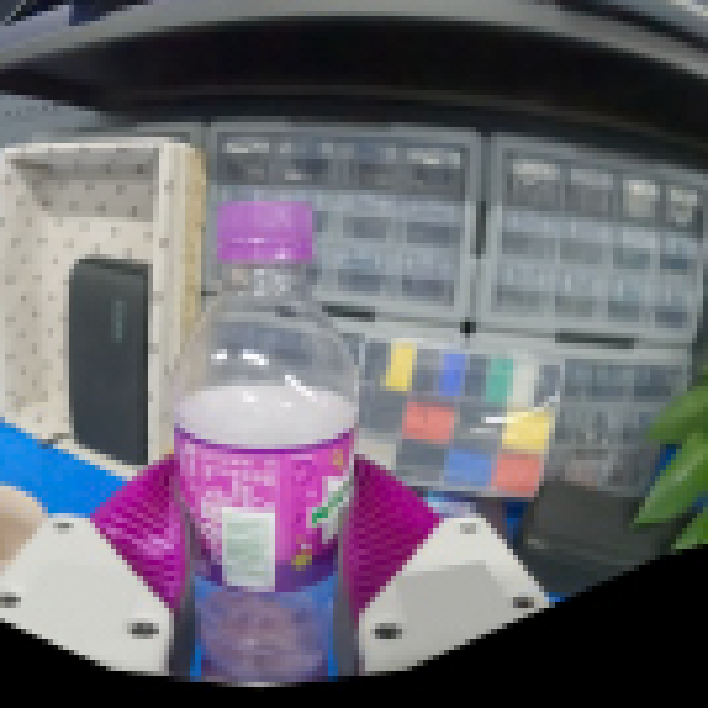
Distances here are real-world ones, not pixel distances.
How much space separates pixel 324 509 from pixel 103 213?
0.467m

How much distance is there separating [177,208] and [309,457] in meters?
0.337

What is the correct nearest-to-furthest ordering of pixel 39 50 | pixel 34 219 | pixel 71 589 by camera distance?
pixel 71 589 → pixel 39 50 → pixel 34 219

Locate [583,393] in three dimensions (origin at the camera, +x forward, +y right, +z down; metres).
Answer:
(0.440, 0.243, 0.051)

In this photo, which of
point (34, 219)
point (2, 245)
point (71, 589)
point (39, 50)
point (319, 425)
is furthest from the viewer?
point (34, 219)

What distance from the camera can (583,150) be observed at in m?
0.372

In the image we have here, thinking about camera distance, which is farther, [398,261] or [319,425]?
[398,261]

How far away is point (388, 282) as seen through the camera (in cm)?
43.9

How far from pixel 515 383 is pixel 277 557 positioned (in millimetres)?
326

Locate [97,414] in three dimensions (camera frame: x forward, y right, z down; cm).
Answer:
(43.1, -26.2, 7.4)

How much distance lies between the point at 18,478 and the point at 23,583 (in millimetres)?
427

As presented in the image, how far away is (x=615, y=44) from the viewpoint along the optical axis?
233mm

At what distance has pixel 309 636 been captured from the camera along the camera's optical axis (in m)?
0.142

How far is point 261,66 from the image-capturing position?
409 millimetres

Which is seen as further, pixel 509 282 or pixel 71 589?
pixel 509 282

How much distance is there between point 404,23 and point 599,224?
26.2cm

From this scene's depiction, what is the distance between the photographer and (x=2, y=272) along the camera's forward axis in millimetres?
413

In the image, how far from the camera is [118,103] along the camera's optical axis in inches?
23.02

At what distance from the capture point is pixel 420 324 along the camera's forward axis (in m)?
0.443

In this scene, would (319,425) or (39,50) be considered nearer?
(319,425)

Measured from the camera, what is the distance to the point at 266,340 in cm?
11.1

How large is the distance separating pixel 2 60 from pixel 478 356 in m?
0.564

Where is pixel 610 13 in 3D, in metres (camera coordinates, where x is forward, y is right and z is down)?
(0.232, 0.215, -0.232)
